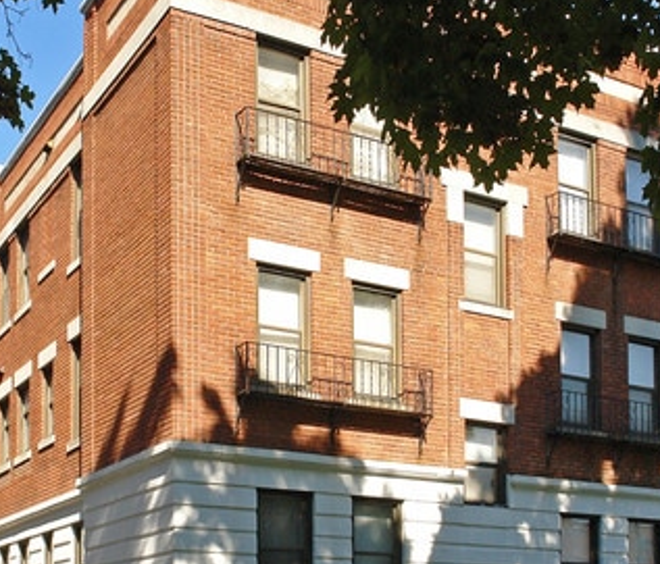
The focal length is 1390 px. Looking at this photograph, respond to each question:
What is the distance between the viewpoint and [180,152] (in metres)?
21.4

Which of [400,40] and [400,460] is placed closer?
[400,40]

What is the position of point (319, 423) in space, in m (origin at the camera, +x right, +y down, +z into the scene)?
(-0.17, 2.26, 22.10)

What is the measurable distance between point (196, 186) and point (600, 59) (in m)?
11.9

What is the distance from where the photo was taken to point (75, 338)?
26461mm

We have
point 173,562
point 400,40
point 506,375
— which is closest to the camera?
point 400,40

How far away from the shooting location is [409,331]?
77.5 feet

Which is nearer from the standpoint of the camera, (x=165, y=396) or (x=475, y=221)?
(x=165, y=396)

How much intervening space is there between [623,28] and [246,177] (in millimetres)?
12465

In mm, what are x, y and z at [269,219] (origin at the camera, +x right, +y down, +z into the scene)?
(-971, -1002, 22263)

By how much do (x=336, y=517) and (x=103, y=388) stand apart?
4.94 metres

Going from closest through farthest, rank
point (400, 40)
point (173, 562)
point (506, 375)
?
point (400, 40), point (173, 562), point (506, 375)

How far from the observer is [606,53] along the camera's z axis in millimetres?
10180

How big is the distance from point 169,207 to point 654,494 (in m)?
11.5

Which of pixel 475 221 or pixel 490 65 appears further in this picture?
pixel 475 221

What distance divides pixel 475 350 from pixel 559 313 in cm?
233

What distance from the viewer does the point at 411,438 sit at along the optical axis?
23196 mm

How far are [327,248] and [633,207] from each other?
7.90 m

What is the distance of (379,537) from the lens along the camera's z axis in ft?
74.9

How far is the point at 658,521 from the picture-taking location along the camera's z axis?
2693 centimetres

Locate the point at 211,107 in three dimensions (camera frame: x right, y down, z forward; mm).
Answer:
(-1883, -2771, 21981)

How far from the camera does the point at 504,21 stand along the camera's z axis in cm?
990

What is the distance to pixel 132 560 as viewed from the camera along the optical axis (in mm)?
21896
